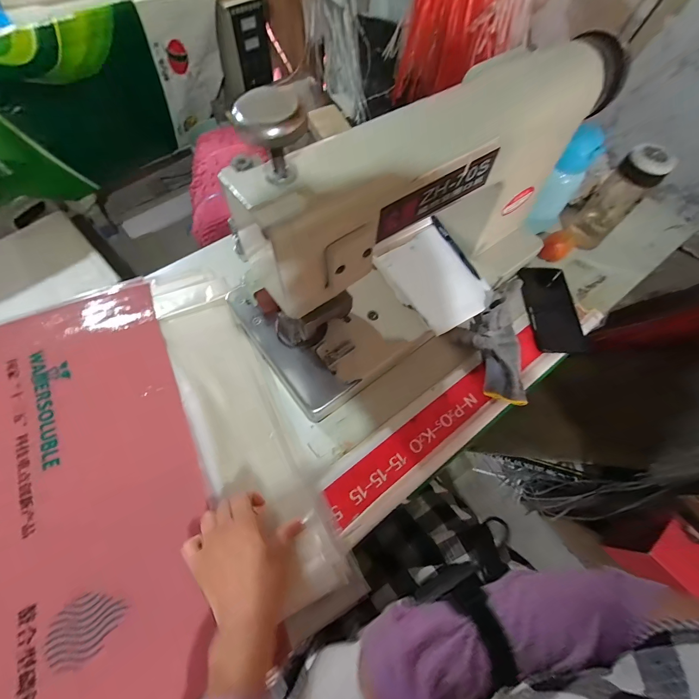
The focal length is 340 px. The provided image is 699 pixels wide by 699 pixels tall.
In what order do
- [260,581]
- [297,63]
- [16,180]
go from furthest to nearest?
[297,63] → [16,180] → [260,581]

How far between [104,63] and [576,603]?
1.652 m

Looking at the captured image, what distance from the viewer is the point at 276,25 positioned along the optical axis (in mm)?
1430

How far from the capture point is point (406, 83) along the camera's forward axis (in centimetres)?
89.2

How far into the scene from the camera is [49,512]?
15.59 inches

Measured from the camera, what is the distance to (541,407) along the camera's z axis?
1037 mm

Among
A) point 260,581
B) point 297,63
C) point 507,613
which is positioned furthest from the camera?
point 297,63

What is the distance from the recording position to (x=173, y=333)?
19.48 inches

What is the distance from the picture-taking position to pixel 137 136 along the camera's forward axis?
130.4 cm

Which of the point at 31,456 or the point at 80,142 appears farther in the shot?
the point at 80,142

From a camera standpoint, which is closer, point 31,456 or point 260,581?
point 260,581

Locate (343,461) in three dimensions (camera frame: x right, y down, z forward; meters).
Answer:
(-0.008, 0.154, 0.463)

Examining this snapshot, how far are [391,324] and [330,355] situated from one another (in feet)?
0.349

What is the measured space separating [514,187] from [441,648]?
626 mm

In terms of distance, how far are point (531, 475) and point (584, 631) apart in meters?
0.875

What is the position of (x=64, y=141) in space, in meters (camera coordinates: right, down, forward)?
(-1.003, -0.733, 1.185)

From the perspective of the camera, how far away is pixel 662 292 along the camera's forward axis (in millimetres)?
905

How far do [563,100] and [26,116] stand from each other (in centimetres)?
150.1

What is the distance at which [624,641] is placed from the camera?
0.247 metres

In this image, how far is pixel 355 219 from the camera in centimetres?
30.5

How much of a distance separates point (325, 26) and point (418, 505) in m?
1.566

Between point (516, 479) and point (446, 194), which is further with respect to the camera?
point (516, 479)

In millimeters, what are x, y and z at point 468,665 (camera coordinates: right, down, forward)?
(92, 244, 259)
